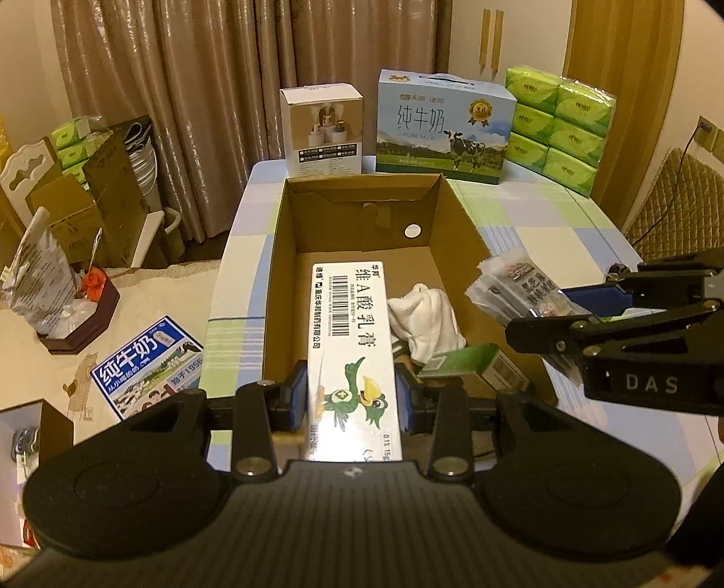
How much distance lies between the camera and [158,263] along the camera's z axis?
1196 millimetres

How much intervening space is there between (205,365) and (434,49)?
59.80 inches

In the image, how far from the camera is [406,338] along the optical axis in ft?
1.175

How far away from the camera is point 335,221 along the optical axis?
47.4 centimetres

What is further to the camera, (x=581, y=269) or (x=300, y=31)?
(x=300, y=31)

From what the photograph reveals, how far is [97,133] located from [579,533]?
57.04 inches

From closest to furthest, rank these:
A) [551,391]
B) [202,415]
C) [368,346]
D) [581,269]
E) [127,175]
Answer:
[202,415] < [368,346] < [551,391] < [581,269] < [127,175]

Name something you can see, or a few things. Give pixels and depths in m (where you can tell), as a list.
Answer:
- long white ointment box (351,335): 0.154 m
- open cardboard box (281,253)
- white cloth (426,317): 0.346 m
- green carton (471,367): 0.241 m
- blue milk carton (444,127): 0.598 m

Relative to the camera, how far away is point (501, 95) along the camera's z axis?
0.536 m

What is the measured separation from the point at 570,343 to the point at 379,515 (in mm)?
123

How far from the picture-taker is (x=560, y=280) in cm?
47.6

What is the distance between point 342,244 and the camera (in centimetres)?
50.3

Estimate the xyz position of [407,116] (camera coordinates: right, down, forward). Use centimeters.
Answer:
(10.7, -33.1, 59.2)

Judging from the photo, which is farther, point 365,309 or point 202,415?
point 365,309

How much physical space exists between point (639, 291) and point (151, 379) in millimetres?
681

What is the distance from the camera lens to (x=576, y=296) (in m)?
0.165

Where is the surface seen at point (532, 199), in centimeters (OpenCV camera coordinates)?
(38.8, -18.8, 63.9)

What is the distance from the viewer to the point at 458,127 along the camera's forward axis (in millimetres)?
593
